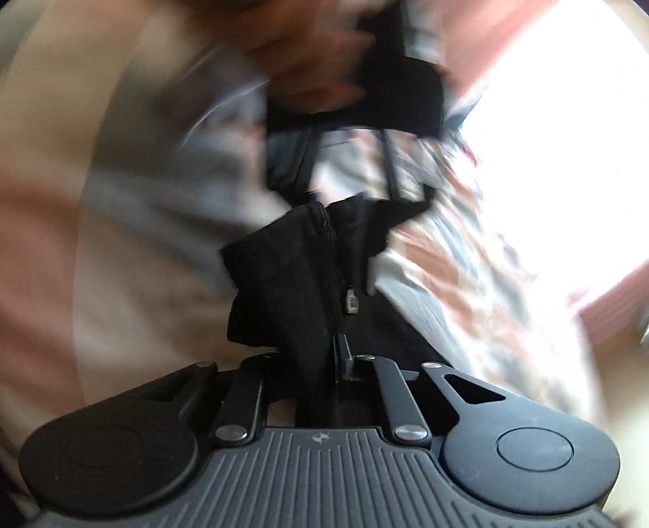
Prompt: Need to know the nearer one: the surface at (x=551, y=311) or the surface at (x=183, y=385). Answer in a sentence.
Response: Of the surface at (x=551, y=311) and the surface at (x=183, y=385), the lower depth value goes to the surface at (x=183, y=385).

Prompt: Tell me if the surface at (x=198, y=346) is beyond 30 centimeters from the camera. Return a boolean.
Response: false

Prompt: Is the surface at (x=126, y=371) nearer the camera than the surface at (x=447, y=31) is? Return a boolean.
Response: true

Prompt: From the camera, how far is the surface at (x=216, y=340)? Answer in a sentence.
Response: The range from the camera to the surface at (x=216, y=340) is 17.9 centimeters.

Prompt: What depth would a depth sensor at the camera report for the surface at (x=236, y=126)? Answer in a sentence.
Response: The distance between the camera and the surface at (x=236, y=126) comes out to 25.0 centimeters.

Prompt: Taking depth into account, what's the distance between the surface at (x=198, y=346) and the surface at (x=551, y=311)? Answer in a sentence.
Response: The estimated distance from the surface at (x=551, y=311) to the surface at (x=198, y=346) is 138.6 centimeters.

